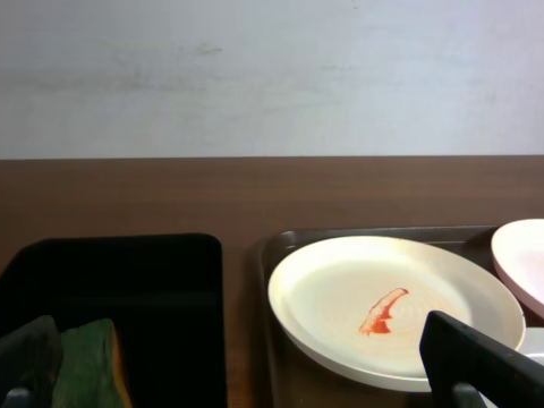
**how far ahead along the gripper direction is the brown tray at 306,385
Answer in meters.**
0.108

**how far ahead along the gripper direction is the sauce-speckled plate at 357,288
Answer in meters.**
0.192

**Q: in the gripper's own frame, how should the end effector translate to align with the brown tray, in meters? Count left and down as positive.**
(-0.046, 0.159)

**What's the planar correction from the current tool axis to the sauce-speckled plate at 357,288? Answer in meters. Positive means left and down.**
(-0.102, 0.139)

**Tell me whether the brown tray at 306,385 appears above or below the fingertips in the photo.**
below

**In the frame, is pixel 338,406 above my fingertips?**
no

